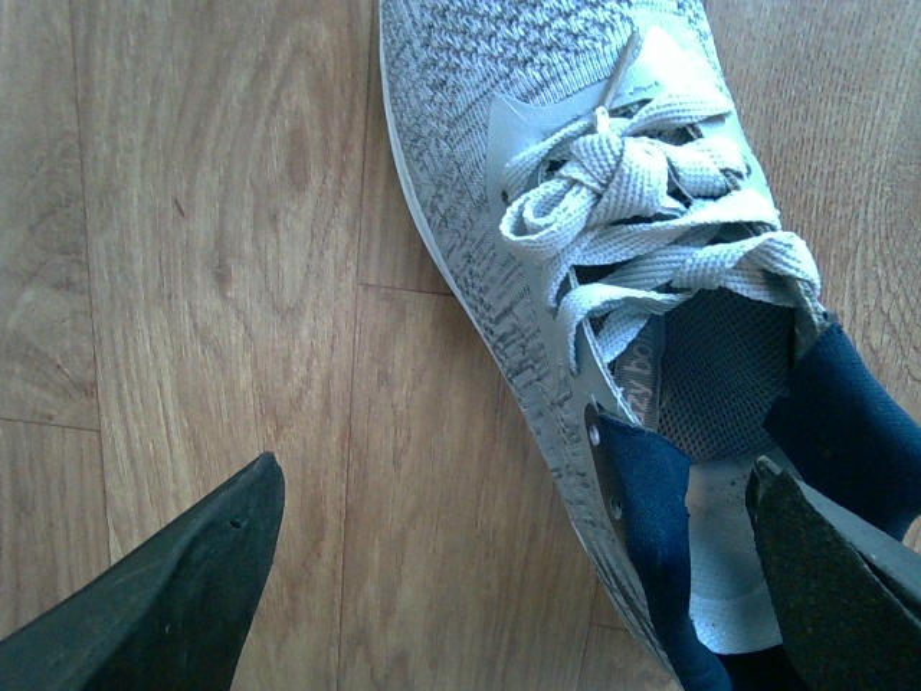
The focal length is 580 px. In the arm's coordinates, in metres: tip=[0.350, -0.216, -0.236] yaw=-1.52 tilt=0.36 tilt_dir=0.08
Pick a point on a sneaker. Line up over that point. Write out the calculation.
Sneaker: pixel (583, 180)
Spot straight below the gripper: (484, 360)
Gap right in the image ≈ 0.013 m
Gap up in the image ≈ 0.052 m
Image right, in the arm's axes = (cos(yaw), sin(yaw)) = (cos(-1.52), sin(-1.52)) = (0.051, -0.999)
Image up, in the arm's axes = (-sin(yaw), cos(yaw)) = (0.999, 0.051)
Move = gap right * image right + gap up * image up = 0.013 * (0.051, -0.999) + 0.052 * (0.999, 0.051) = (0.053, -0.010) m
Goal = tip + move = (0.350, -0.216) + (0.053, -0.010) = (0.403, -0.226) m
Distance to move = sqrt(0.053^2 + (-0.010)^2) = 0.054 m
Lined up to begin with (within 0.02 m)? 0.054 >= 0.02, so no
